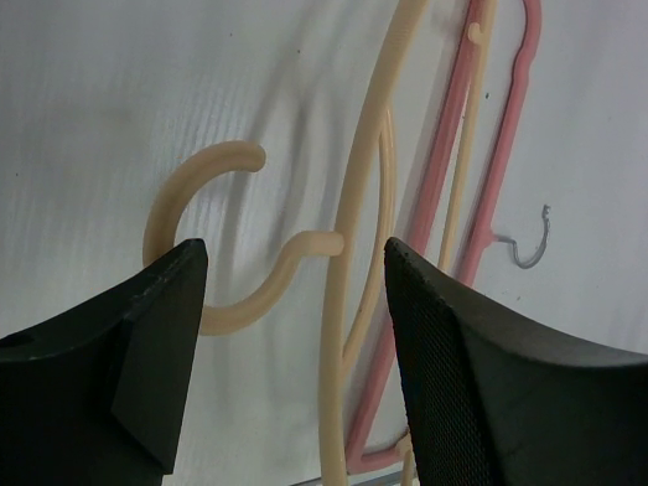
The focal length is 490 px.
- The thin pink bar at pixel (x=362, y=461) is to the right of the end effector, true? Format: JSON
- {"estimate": true}
